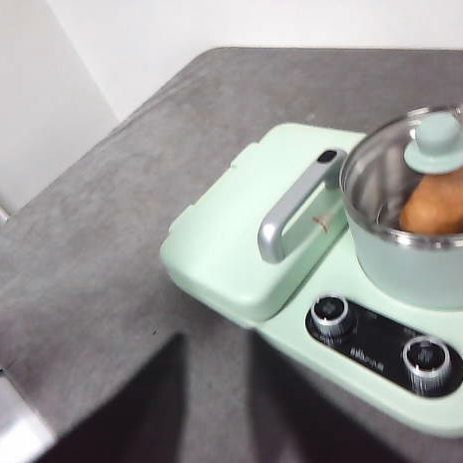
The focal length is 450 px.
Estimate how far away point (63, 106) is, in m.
1.598
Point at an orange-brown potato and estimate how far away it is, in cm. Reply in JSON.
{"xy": [447, 204], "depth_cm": 35.5}
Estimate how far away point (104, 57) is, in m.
1.501
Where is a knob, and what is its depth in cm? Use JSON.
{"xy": [424, 354], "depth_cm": 34.4}
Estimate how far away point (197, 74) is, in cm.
103.9
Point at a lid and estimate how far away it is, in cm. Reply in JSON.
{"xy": [242, 246], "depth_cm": 47.4}
